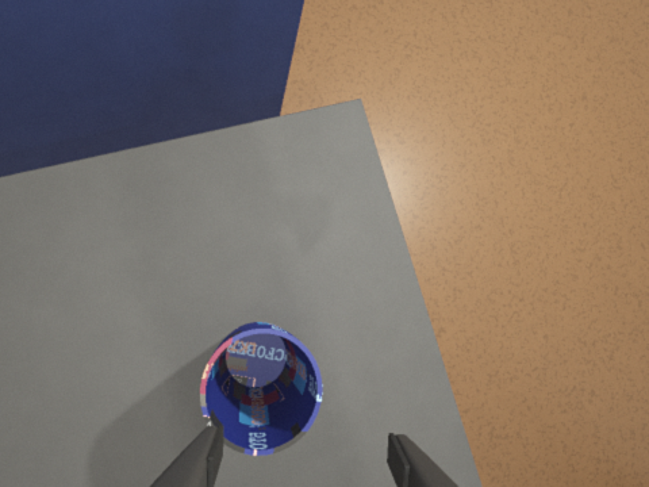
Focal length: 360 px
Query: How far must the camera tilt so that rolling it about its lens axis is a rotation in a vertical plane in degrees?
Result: 76°
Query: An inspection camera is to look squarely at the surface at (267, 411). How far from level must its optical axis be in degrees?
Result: 4°
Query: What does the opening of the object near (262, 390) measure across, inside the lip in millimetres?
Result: 87 mm
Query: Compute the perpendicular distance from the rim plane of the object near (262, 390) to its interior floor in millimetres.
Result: 139 mm
